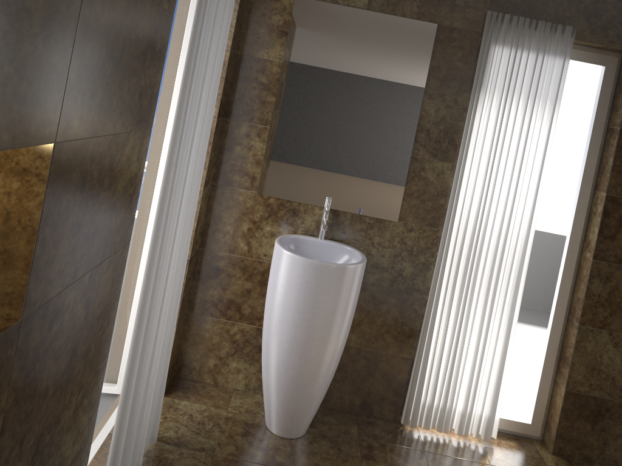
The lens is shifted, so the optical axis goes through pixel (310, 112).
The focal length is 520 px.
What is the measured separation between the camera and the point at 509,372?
377 cm

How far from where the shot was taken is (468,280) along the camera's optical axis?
277 cm

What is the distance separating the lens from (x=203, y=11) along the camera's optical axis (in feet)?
5.78

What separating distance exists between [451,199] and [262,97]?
113 centimetres

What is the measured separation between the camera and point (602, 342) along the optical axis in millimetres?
2795

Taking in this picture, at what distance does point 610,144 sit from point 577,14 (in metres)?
0.73

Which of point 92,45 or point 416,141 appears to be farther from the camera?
point 416,141

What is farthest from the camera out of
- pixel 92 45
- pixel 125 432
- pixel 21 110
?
pixel 125 432

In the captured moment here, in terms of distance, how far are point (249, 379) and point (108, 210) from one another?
6.18 ft

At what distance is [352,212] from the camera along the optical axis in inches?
110

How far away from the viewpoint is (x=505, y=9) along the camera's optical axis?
2779 mm

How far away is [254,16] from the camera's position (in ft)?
9.21

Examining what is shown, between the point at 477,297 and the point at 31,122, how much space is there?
8.17ft

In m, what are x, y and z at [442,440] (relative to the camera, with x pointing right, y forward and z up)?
(0.69, 2.74, -1.72)

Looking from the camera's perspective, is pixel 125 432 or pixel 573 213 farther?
pixel 573 213

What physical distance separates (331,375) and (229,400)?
61cm

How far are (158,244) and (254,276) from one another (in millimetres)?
1167

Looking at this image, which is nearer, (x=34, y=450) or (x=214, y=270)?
(x=34, y=450)

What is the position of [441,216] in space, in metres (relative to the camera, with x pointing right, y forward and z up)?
(0.70, 2.80, -0.55)

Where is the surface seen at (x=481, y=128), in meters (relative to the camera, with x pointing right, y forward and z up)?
(0.90, 2.78, -0.08)

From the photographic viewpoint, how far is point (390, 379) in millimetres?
2819

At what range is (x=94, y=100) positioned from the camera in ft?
3.83

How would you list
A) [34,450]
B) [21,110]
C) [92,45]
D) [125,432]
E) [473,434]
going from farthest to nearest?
[473,434]
[125,432]
[34,450]
[92,45]
[21,110]
